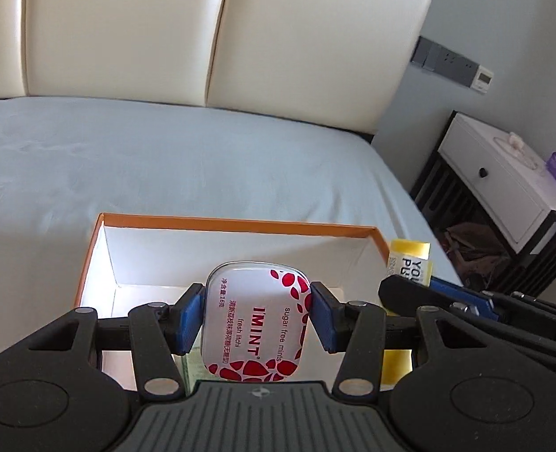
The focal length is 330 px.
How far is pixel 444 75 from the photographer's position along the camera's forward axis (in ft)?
2.653

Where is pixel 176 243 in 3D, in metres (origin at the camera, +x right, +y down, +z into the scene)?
(-0.100, 0.018, 0.317)

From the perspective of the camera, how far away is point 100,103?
62.9 centimetres

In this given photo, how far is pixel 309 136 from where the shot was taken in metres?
0.725

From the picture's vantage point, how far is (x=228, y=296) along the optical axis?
0.425 ft

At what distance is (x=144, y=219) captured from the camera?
0.948ft

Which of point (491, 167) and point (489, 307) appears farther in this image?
point (491, 167)

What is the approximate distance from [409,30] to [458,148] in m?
0.393

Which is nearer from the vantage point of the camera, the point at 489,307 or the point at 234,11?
the point at 489,307

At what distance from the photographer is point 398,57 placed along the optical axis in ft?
2.222

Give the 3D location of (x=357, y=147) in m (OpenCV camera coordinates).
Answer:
(0.188, -0.181, 0.749)

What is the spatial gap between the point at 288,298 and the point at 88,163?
494mm

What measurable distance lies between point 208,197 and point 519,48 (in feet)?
3.526

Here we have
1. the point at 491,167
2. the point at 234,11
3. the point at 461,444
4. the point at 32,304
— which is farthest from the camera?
the point at 491,167

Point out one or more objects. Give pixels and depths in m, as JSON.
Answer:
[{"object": "bed", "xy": [80, 164], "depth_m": 0.476}, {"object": "orange-rimmed box", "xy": [241, 222], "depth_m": 0.314}, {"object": "mint tin", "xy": [256, 320], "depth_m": 0.131}]

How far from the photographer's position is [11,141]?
47.2cm

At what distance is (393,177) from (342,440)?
701 mm

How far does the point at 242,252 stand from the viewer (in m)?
0.342
